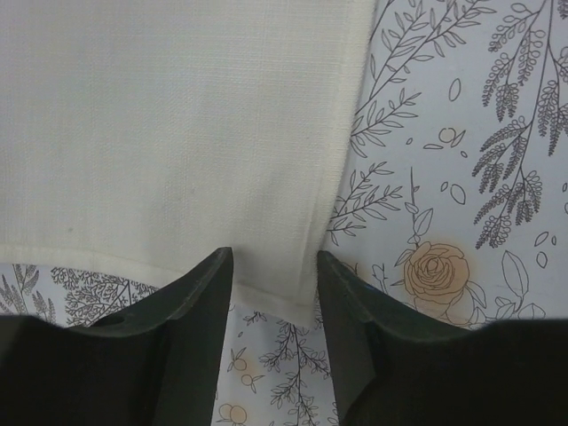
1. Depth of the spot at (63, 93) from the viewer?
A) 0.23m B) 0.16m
B
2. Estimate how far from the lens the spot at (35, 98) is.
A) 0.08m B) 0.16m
B
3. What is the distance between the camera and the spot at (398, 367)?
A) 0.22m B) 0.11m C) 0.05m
C
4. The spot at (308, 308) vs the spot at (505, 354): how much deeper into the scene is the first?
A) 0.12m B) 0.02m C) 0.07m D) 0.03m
A
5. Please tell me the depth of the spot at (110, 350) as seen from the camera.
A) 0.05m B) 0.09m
A
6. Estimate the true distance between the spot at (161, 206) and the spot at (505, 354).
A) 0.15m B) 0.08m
A
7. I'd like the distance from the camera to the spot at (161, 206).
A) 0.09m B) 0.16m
B
